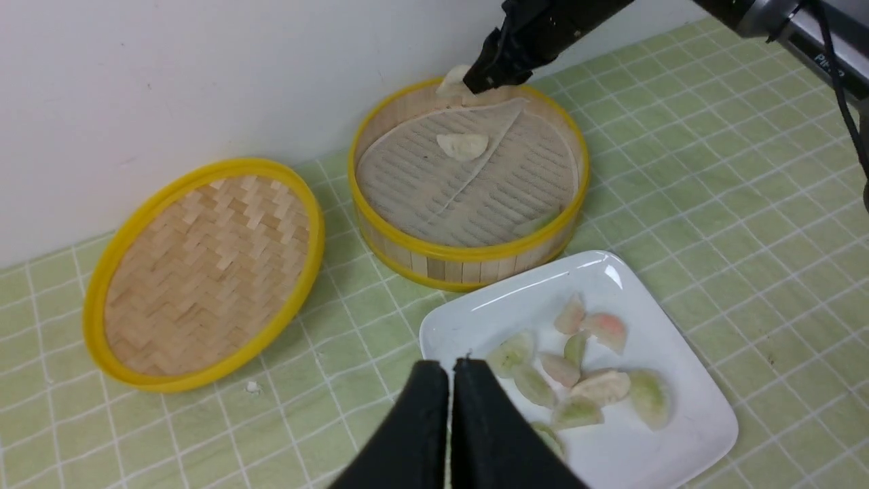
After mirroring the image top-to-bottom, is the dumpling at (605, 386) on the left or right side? right
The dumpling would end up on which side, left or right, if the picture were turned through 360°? right
